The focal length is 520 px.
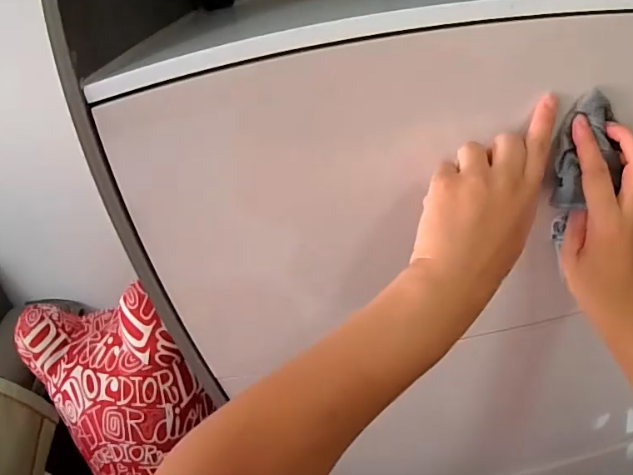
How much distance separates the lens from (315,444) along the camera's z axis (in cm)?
27.2

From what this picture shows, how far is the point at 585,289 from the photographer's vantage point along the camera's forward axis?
0.35 meters

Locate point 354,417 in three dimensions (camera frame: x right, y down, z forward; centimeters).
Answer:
(1.6, 10.0, 27.9)

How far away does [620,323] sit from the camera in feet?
1.07

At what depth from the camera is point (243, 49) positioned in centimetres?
31.4

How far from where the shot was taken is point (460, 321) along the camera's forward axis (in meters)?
0.30

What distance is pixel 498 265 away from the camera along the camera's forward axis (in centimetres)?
30.6

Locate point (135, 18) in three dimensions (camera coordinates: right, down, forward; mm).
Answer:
(-231, -237, 539)

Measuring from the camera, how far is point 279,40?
0.30m

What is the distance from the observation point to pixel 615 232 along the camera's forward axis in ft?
1.04

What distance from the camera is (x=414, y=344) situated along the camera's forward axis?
0.936 feet
